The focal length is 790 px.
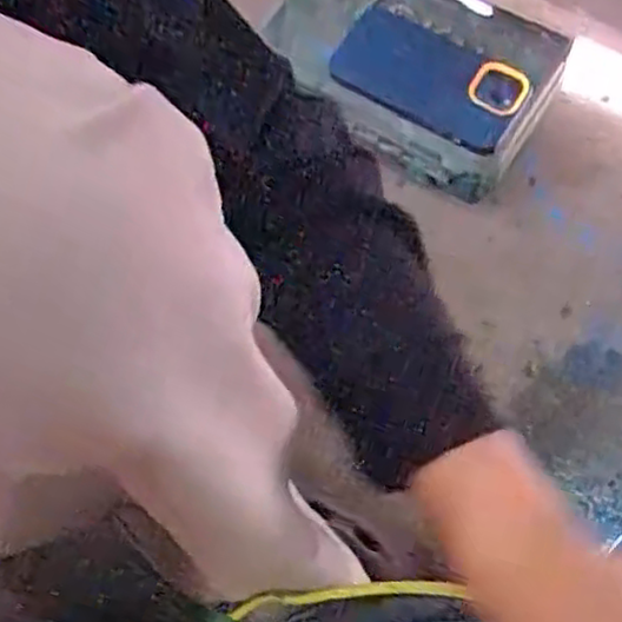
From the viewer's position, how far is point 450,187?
73.6cm

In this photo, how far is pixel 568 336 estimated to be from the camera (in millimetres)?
689

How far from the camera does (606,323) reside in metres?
0.69

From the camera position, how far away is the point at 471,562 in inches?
12.43

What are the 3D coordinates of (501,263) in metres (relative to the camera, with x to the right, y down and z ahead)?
(0.175, -0.041, 0.717)

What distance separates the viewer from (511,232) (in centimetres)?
72.8

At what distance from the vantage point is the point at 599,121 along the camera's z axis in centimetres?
77.7

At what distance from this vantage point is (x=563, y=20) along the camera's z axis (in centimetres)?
71.4

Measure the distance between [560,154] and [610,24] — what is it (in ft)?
0.38

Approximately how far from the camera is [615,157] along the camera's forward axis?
0.76 m

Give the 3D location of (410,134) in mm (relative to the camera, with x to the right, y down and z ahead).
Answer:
(93, -149, 730)

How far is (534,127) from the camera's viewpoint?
74.8 cm

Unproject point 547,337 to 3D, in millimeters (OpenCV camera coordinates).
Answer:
(212, 24, 691)

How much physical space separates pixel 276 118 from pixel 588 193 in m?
0.45
